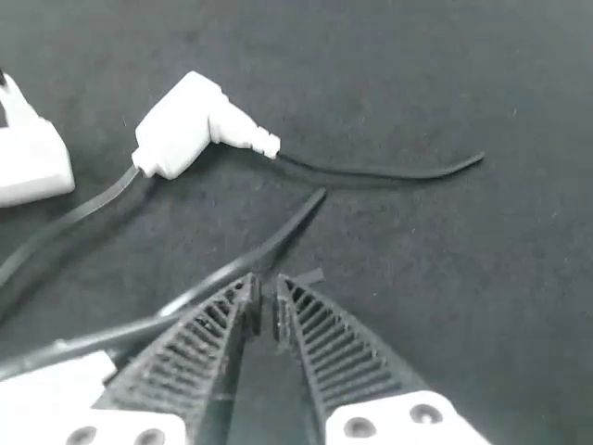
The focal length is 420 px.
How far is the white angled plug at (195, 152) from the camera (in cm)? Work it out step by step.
True span ≈ 4.9 cm
Edges: (174, 178), (235, 107)
Span in pixels = √((235 - 174)² + (178 - 107)²) = 94 px
Depth = focal length · true span / span in pixels = 420 · 4.9 / 94 = 21.9 cm
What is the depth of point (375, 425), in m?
0.07
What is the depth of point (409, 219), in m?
0.22
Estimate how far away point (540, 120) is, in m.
0.26
